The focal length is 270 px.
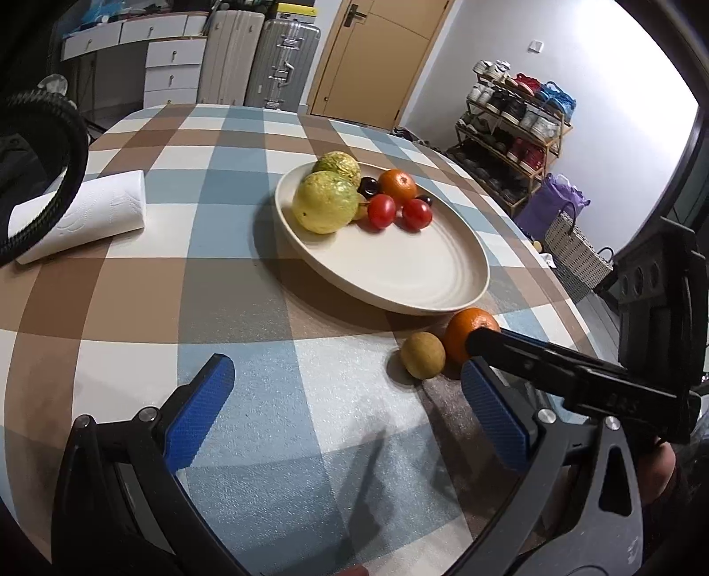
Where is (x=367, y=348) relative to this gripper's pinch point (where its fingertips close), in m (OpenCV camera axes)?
(0.014, 0.012, 0.052)

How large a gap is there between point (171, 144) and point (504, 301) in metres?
0.464

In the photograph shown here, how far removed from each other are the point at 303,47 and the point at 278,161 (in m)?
1.527

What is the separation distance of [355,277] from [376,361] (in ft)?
0.232

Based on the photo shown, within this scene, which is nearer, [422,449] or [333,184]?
[422,449]

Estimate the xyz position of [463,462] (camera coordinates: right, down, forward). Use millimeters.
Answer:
(78, 123, 140)

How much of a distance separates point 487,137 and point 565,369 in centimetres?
199.4

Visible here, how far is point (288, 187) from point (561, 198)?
1.610m

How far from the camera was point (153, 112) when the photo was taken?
0.341 metres

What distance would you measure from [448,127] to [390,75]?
0.767 m

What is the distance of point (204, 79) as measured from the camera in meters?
1.152

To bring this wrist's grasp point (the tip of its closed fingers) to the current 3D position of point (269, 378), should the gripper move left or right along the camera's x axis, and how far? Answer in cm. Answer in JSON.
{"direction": "left", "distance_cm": 4.5}

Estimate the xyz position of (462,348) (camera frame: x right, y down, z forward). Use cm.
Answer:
(8.3, 5.0, 18.1)

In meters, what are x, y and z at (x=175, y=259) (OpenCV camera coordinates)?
(-0.128, -0.014, 0.175)

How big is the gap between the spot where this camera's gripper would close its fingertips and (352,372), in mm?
44

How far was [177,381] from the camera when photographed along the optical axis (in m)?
0.123

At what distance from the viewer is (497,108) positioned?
4.543 ft

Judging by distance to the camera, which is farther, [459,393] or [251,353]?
[459,393]

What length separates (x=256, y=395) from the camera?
0.137m

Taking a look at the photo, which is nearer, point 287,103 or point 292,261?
point 292,261

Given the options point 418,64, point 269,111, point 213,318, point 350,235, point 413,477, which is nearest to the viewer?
point 413,477

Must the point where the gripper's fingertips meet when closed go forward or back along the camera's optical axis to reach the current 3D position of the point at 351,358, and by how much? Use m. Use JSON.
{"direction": "forward", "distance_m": 0.043}

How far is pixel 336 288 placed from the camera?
0.210 metres

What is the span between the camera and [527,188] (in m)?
1.494

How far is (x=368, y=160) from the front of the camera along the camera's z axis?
0.421 metres

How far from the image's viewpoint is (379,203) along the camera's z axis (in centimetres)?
26.0

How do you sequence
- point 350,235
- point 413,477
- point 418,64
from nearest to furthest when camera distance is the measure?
point 413,477 → point 350,235 → point 418,64
